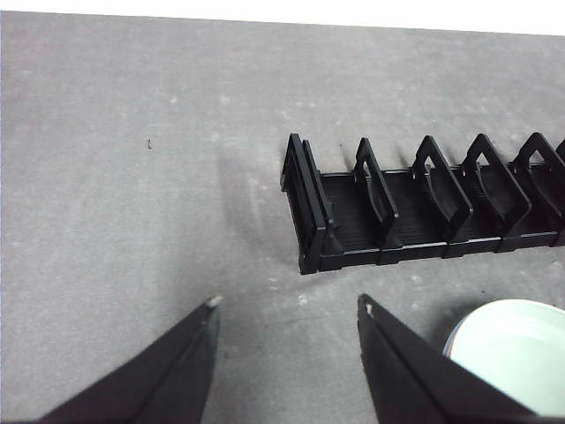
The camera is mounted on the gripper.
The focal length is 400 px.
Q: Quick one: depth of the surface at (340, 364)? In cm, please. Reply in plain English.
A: 35.2 cm.
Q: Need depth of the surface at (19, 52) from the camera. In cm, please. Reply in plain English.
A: Close to 54.2 cm.
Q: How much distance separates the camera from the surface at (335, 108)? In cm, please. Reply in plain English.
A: Somewhere near 56.8 cm.
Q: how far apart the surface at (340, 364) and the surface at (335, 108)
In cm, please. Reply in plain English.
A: The distance is about 35.5 cm.
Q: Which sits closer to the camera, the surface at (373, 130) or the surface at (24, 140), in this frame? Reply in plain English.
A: The surface at (24, 140) is nearer the lens.
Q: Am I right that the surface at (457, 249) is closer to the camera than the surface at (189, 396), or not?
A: No
